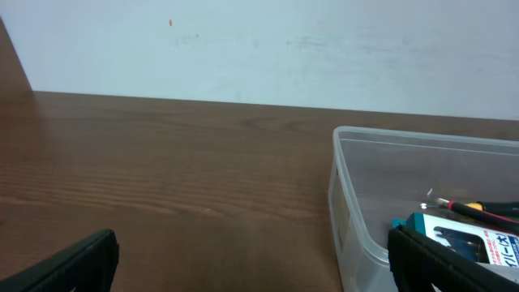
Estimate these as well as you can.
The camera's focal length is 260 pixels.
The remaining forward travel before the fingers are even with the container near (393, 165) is 23.5 centimeters.
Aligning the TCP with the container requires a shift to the right.
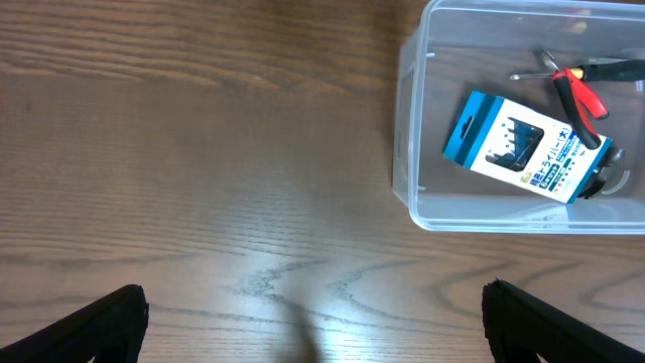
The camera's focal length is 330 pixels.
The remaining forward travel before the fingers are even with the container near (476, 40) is 30.5 centimeters.
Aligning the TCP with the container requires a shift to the right.
